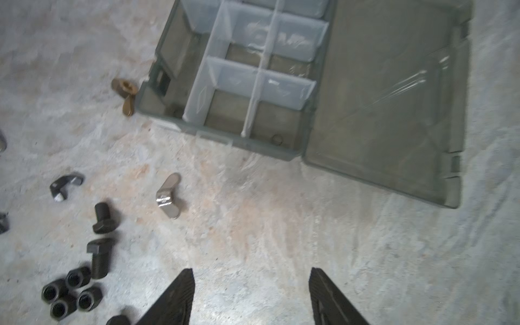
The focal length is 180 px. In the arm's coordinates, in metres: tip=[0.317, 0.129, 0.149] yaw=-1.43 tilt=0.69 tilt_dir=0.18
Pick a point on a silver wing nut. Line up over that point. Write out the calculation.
Silver wing nut: at (168, 197)
Spot straight below the gripper: (253, 242)
Offset right in the picture: about -0.105 m
Offset up in the picture: about 0.052 m
Picture right, in the arm's axes = (cos(yaw), sin(yaw)) = (cos(-1.43), sin(-1.43)) = (0.140, -0.990)
Picture up, in the arm's axes = (-sin(yaw), cos(yaw)) = (0.990, 0.140)
Move = offset right * picture right + offset up * picture up = -0.105 * (0.140, -0.990) + 0.052 * (0.990, 0.140) = (0.037, 0.111) m
Goal = tip + move = (0.317, 0.129) + (0.037, 0.111) = (0.354, 0.240) m
Length of the move = sqrt(0.037^2 + 0.111^2) = 0.117 m
Lined up to begin with (within 0.02 m)? 0.117 >= 0.02, so no
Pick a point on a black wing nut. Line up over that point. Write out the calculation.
Black wing nut: at (65, 186)
Spot straight below the gripper: (253, 242)
Offset right in the picture: about -0.254 m
Offset up in the picture: about 0.069 m
Picture right, in the arm's axes = (cos(yaw), sin(yaw)) = (cos(-1.43), sin(-1.43)) = (0.140, -0.990)
Picture up, in the arm's axes = (-sin(yaw), cos(yaw)) = (0.990, 0.140)
Move = offset right * picture right + offset up * picture up = -0.254 * (0.140, -0.990) + 0.069 * (0.990, 0.140) = (0.033, 0.261) m
Goal = tip + move = (0.317, 0.129) + (0.033, 0.261) = (0.350, 0.390) m
Length of the move = sqrt(0.033^2 + 0.261^2) = 0.263 m
Lined up to begin with (within 0.02 m)? 0.263 >= 0.02, so no
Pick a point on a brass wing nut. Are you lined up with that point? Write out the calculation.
Brass wing nut: at (125, 92)
Spot straight below the gripper: (253, 242)
Offset right in the picture: about -0.173 m
Offset up in the picture: about 0.185 m
Picture right, in the arm's axes = (cos(yaw), sin(yaw)) = (cos(-1.43), sin(-1.43)) = (0.140, -0.990)
Picture up, in the arm's axes = (-sin(yaw), cos(yaw)) = (0.990, 0.140)
Move = offset right * picture right + offset up * picture up = -0.173 * (0.140, -0.990) + 0.185 * (0.990, 0.140) = (0.159, 0.197) m
Goal = tip + move = (0.317, 0.129) + (0.159, 0.197) = (0.476, 0.326) m
Length of the move = sqrt(0.159^2 + 0.197^2) = 0.253 m
Lined up (within 0.02 m)? 0.253 >= 0.02, so no
